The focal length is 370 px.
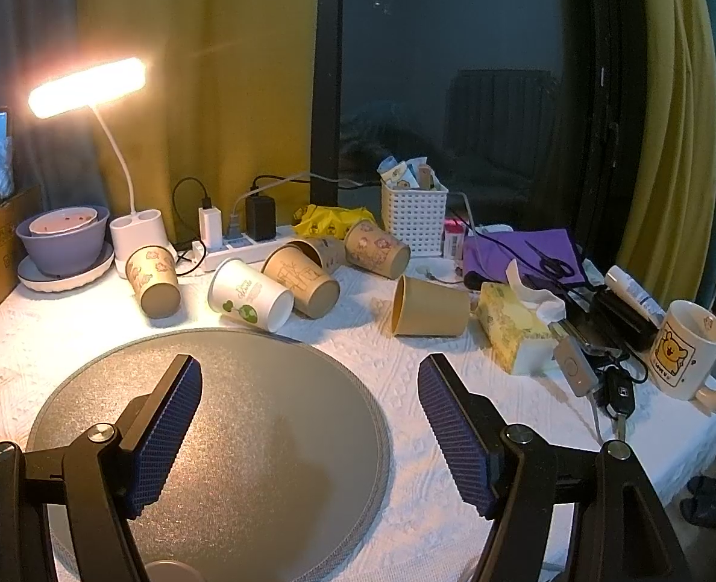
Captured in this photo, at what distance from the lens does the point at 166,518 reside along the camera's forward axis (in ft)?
0.61

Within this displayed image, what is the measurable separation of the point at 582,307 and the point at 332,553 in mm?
422

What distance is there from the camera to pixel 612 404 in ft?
0.96

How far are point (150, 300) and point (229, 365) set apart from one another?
142mm

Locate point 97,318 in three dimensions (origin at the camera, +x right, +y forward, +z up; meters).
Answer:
(-0.323, 0.383, -0.042)

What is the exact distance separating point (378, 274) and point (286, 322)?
0.18m

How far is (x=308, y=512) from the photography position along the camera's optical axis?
21.3 centimetres

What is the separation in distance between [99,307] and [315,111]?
0.48m

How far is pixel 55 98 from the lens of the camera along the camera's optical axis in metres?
0.28

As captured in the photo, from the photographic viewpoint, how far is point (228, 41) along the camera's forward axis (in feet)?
1.45

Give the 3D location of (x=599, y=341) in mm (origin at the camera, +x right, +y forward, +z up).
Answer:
(271, 351, -60)

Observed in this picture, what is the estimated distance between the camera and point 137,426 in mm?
71

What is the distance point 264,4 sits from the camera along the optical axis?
41.8 centimetres

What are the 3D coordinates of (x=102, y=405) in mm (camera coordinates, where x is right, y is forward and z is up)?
(-222, 264, -108)

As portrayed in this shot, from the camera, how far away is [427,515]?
0.22 metres

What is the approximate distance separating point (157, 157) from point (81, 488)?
1.828 feet

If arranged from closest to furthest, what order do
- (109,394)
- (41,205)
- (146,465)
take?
(146,465)
(109,394)
(41,205)

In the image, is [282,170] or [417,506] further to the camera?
[282,170]

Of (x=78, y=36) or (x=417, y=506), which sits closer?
(x=417, y=506)

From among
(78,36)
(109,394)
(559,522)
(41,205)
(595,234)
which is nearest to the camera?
(559,522)

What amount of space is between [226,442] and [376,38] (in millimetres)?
755

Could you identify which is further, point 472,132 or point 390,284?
point 472,132

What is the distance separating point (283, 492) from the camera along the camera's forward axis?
22.4 cm
